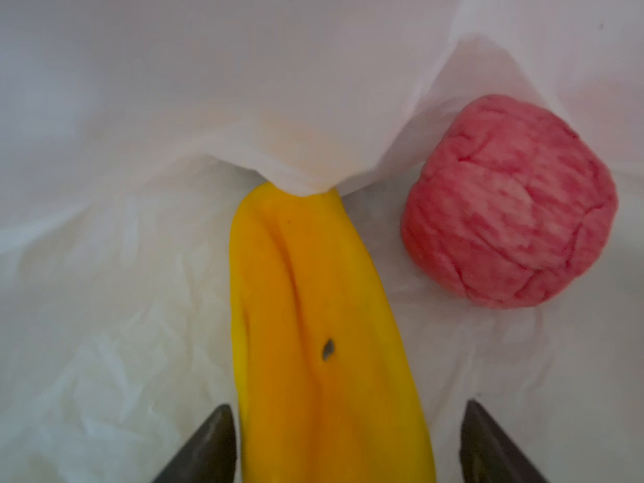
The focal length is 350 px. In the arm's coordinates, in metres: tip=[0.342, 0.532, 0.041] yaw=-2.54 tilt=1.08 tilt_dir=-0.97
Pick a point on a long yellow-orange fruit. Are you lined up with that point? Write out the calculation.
Long yellow-orange fruit: at (318, 324)
Spot straight below the gripper: (351, 418)
Offset right in the picture: about -0.010 m
Offset up in the picture: about 0.021 m
Picture right, in the arm's axes = (cos(yaw), sin(yaw)) = (cos(-2.54), sin(-2.54)) = (-0.824, -0.566)
Picture up, in the arm's axes = (-sin(yaw), cos(yaw)) = (0.566, -0.824)
Move = offset right * picture right + offset up * picture up = -0.010 * (-0.824, -0.566) + 0.021 * (0.566, -0.824) = (0.020, -0.012) m
New position = tip + move = (0.342, 0.532) + (0.020, -0.012) = (0.362, 0.520) m
Length of the move = sqrt(0.020^2 + (-0.012)^2) = 0.023 m
Lined up (within 0.02 m)? 0.023 >= 0.02, so no
